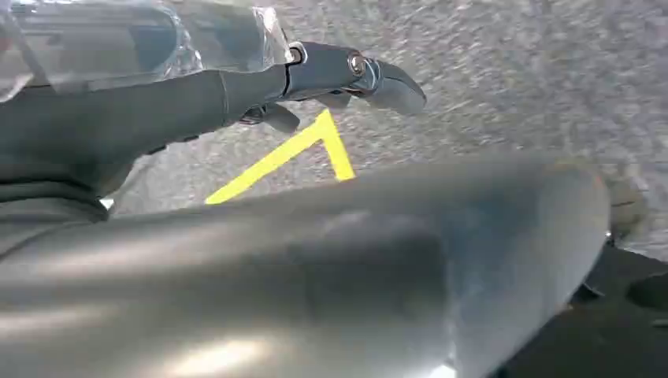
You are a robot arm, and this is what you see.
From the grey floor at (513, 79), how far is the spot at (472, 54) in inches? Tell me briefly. 2.1 in or so.
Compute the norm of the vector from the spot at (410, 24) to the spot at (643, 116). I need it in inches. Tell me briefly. Around 10.0 in.
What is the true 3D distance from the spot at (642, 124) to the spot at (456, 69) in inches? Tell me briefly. It comes to 7.3 in.
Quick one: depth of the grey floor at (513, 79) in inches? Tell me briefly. About 14.2 in.
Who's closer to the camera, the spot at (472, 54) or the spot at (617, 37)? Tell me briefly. The spot at (617, 37) is nearer the lens.
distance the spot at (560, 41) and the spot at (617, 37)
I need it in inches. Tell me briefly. Close to 1.8 in.
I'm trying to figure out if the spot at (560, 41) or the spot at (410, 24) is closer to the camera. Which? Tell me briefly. Closer: the spot at (560, 41)
